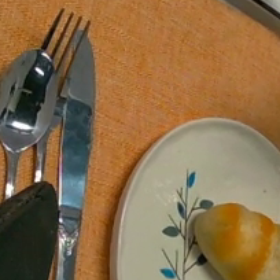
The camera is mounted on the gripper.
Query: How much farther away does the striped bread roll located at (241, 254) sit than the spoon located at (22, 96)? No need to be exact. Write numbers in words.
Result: Two inches.
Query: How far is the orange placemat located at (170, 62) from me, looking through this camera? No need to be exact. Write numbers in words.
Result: Fifteen inches.
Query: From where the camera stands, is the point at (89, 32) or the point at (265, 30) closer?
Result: The point at (89, 32).
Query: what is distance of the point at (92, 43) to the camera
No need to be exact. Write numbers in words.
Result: Thirteen inches.
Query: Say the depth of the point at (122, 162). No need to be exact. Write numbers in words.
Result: Thirteen inches.
